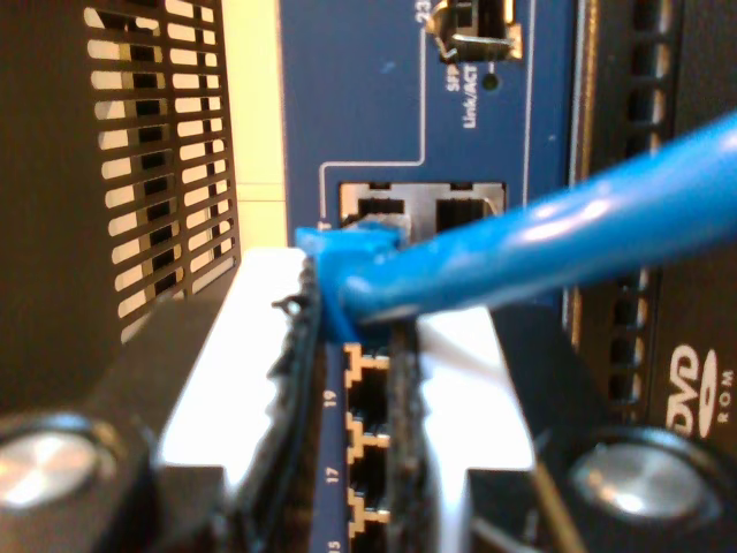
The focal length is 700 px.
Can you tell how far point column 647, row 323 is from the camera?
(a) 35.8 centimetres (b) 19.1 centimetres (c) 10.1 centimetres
(c) 10.1 centimetres
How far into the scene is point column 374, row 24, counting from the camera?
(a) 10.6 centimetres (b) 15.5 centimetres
(a) 10.6 centimetres
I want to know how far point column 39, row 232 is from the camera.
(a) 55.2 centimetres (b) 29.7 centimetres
(b) 29.7 centimetres
